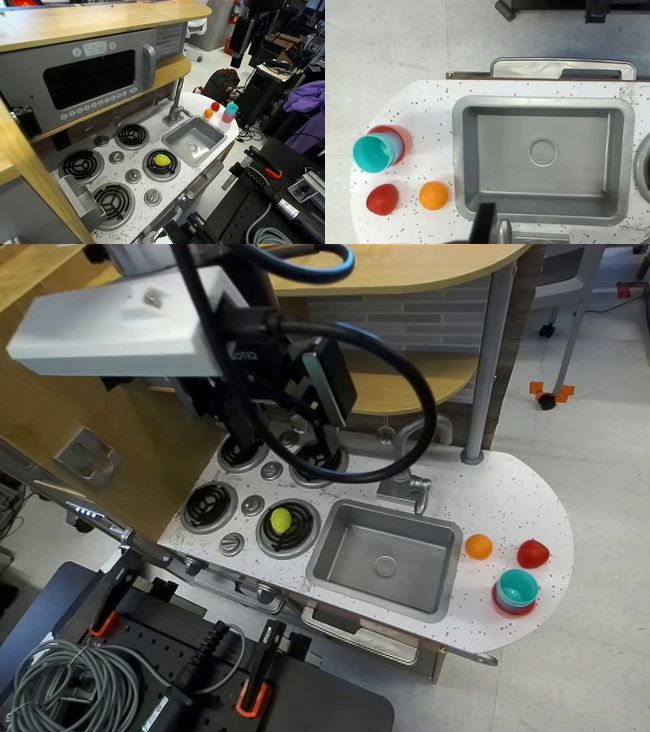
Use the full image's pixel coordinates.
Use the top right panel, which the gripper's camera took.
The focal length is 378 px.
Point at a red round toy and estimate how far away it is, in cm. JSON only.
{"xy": [382, 198], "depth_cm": 54.2}
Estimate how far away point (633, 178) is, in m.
0.536
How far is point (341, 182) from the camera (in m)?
1.174
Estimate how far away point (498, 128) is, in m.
0.591
